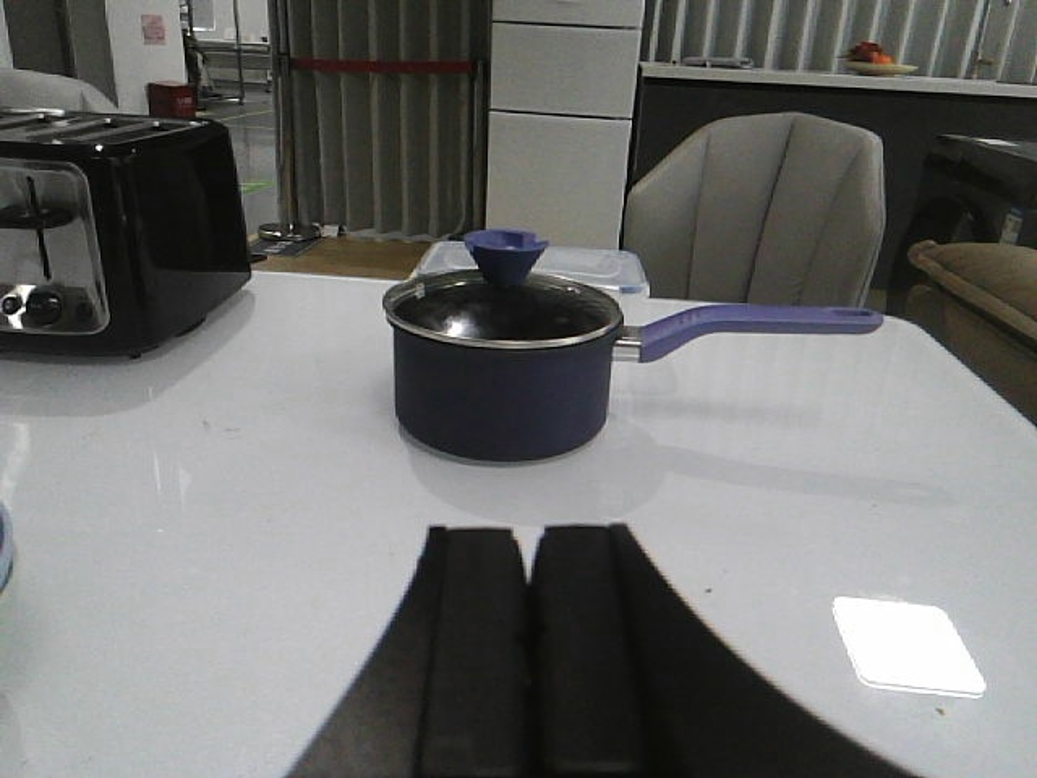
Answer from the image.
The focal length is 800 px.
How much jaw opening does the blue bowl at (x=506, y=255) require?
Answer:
4.6 cm
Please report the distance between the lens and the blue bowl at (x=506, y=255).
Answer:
54.9 cm
